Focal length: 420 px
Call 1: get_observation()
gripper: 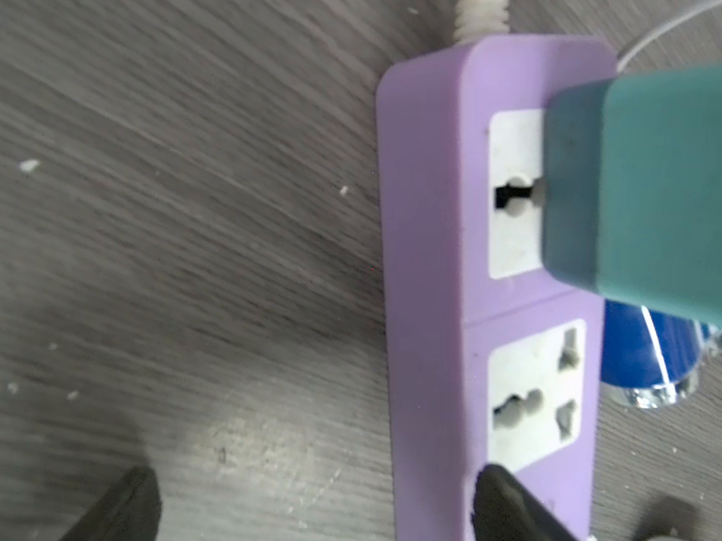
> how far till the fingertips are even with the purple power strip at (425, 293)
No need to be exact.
2 centimetres.
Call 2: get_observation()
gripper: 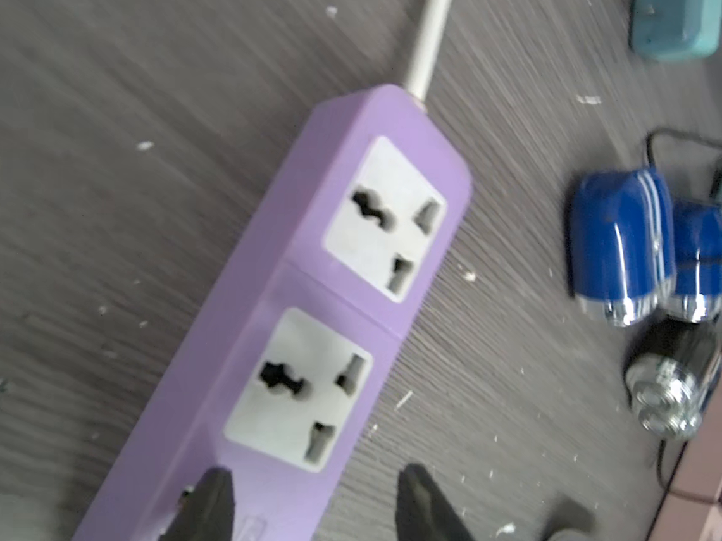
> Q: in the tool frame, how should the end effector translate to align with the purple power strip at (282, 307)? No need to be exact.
Left 1 centimetre and up 3 centimetres.
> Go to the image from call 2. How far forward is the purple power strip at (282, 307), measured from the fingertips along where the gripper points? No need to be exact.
2 centimetres.
